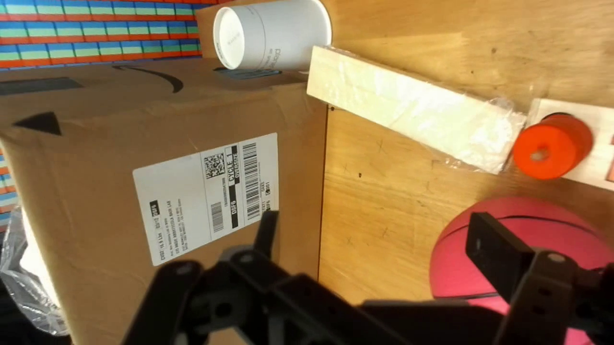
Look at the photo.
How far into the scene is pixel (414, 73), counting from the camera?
33.4 centimetres
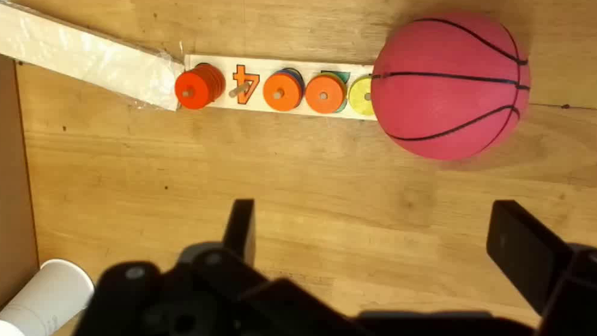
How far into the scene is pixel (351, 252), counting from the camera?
51.0 centimetres
